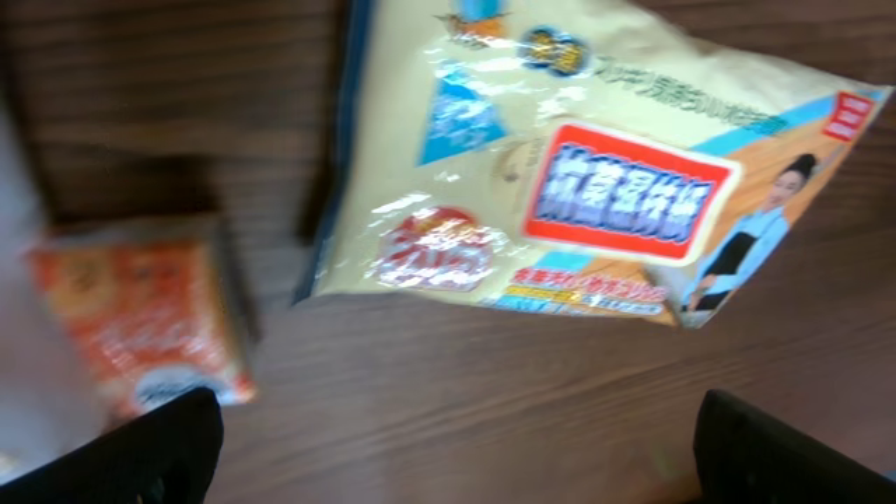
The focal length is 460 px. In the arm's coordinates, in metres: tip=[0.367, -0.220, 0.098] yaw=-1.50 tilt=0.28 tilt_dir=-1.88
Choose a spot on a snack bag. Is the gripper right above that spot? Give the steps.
Snack bag: pixel (590, 160)
Going straight down, the gripper lands at: (391, 239)
Gap right in the picture ≈ 0.071 m
Gap up in the picture ≈ 0.022 m
Picture right, in the arm's axes = (cos(yaw), sin(yaw)) = (cos(-1.50), sin(-1.50)) = (0.071, -0.997)
Picture up, in the arm's axes = (-sin(yaw), cos(yaw)) = (0.997, 0.071)
Move = gap right · picture right + gap up · picture up = 0.071 · (0.071, -0.997) + 0.022 · (0.997, 0.071) = (0.027, -0.069) m
Goal = tip + move = (0.367, -0.220) + (0.027, -0.069) = (0.394, -0.289) m
Distance to move = √(0.027² + (-0.069)²) = 0.074 m
Lined up (within 0.02 m)? 0.074 ≥ 0.02, so no
